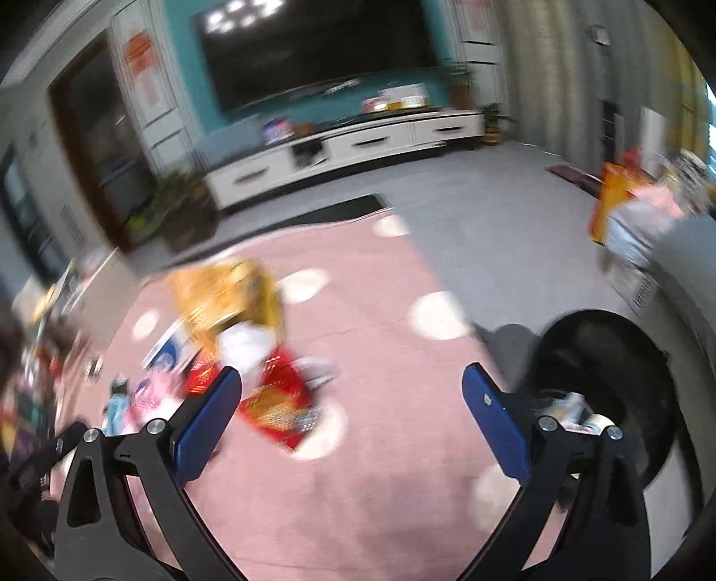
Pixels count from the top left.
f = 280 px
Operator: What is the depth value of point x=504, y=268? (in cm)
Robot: 90.0
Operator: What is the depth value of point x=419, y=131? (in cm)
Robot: 168.3
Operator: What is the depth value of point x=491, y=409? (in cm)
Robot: 8.0
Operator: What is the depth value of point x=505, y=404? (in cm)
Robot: 7.5
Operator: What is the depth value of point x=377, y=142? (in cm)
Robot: 169.4
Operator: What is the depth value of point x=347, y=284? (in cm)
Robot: 37.0
